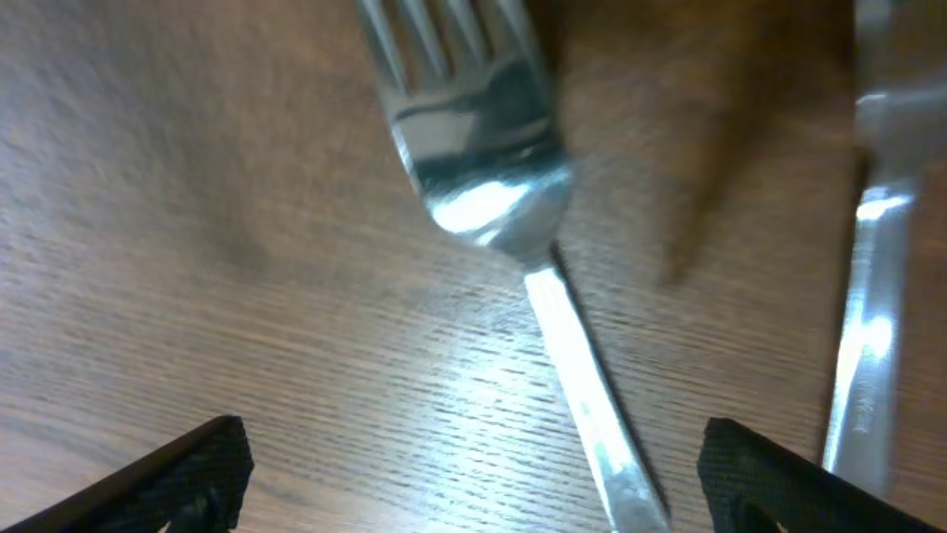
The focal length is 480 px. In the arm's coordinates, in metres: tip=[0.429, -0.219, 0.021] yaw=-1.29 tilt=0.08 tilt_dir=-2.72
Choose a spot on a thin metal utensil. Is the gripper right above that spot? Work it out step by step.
Thin metal utensil: at (898, 24)
Where the gripper would land: (468, 348)
Offset right in the picture ≈ 0.074 m
Offset up in the picture ≈ 0.073 m
Picture right, in the arm's axes = (cos(yaw), sin(yaw)) = (cos(-1.29), sin(-1.29)) = (0.277, -0.961)
Picture up, in the arm's axes = (-sin(yaw), cos(yaw)) = (0.961, 0.277)
Move = offset right * picture right + offset up * picture up = 0.074 * (0.277, -0.961) + 0.073 * (0.961, 0.277) = (0.091, -0.051) m
New position = tip + move = (0.429, -0.219) + (0.091, -0.051) = (0.520, -0.270) m
Distance to move = sqrt(0.091^2 + (-0.051)^2) = 0.104 m
Lined up (within 0.02 m)? 0.104 >= 0.02, so no
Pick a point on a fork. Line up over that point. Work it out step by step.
Fork: at (468, 104)
Where the gripper would land: (468, 348)
Offset right in the picture ≈ -0.001 m
Offset up in the picture ≈ 0.059 m
Picture right, in the arm's axes = (cos(yaw), sin(yaw)) = (cos(-1.29), sin(-1.29)) = (0.277, -0.961)
Picture up, in the arm's axes = (-sin(yaw), cos(yaw)) = (0.961, 0.277)
Move = offset right * picture right + offset up * picture up = -0.001 * (0.277, -0.961) + 0.059 * (0.961, 0.277) = (0.056, 0.017) m
New position = tip + move = (0.429, -0.219) + (0.056, 0.017) = (0.485, -0.202) m
Distance to move = sqrt(0.056^2 + 0.017^2) = 0.059 m
Lined up to begin with (within 0.02 m)? 0.059 >= 0.02, so no
